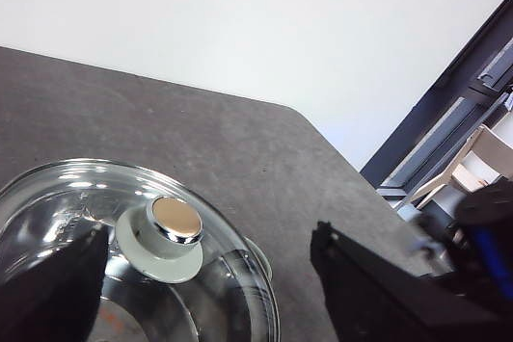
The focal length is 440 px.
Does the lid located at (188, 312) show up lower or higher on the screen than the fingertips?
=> Lower.
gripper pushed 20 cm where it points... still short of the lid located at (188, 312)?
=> yes
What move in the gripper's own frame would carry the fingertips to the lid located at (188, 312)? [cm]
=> 2.3 cm to the left; 23.5 cm down; 24.0 cm forward.
